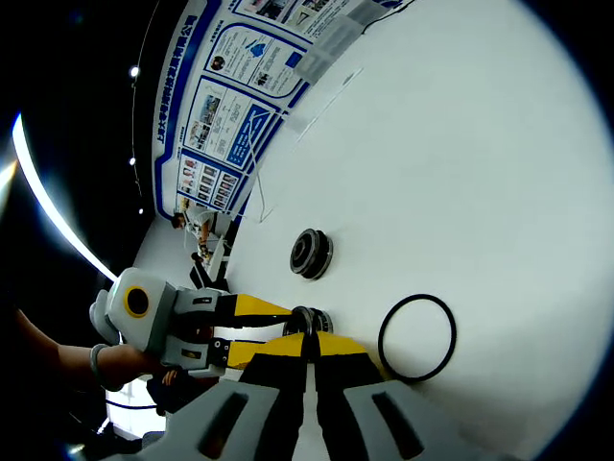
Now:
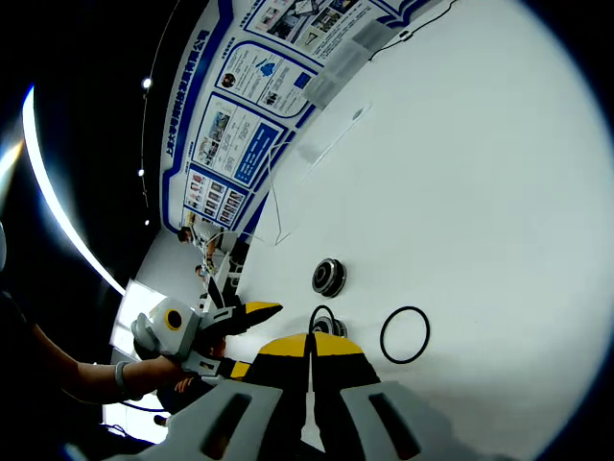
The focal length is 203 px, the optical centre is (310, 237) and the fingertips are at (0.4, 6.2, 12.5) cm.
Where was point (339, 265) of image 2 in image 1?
[323, 237]
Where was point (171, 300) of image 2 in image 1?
[135, 275]
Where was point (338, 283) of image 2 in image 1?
[321, 261]
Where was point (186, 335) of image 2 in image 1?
[157, 320]
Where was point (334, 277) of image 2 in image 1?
[315, 252]
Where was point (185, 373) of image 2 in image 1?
[166, 367]
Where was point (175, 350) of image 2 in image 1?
[143, 342]
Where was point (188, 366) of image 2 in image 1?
[167, 359]
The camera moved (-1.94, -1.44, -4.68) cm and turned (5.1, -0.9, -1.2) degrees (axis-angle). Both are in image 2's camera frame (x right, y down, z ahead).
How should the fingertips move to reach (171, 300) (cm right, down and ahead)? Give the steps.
In image 1: (135, 275)
Lens distortion: too large to triangulate
Estimated depth ≈ 20.9 cm
Right of the camera ≈ -18.1 cm
Down from the camera ≈ 8.1 cm
From the fingertips = (right, down, depth) - fingertips = (-18.1, 8.1, 20.9) - (0.4, 6.2, 12.5) = (-18.5, 1.9, 8.4) cm
Between the fingers? no
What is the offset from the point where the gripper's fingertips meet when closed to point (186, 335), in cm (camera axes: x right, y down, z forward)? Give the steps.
In image 1: (157, 320)
Lens distortion: too large to triangulate
Estimated depth ≈ 19.9 cm
Right of the camera ≈ -15.6 cm
Down from the camera ≈ 12.4 cm
From the fingertips = (right, down, depth) - fingertips = (-15.6, 12.4, 19.9) - (0.4, 6.2, 12.5) = (-16.0, 6.2, 7.4) cm
Between the fingers? no
